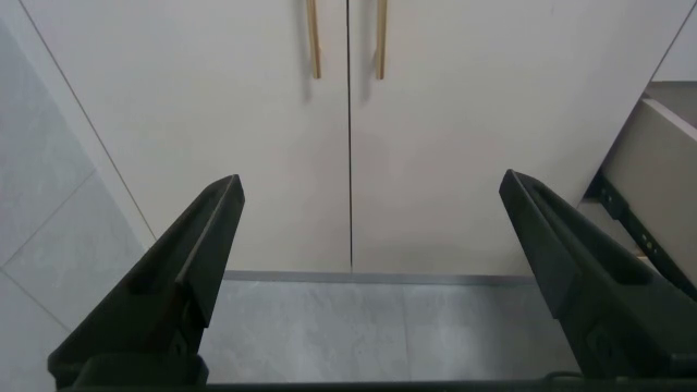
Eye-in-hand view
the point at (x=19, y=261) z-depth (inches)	17.8
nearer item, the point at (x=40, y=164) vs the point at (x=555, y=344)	point at (x=40, y=164)
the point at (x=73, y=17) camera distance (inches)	16.5
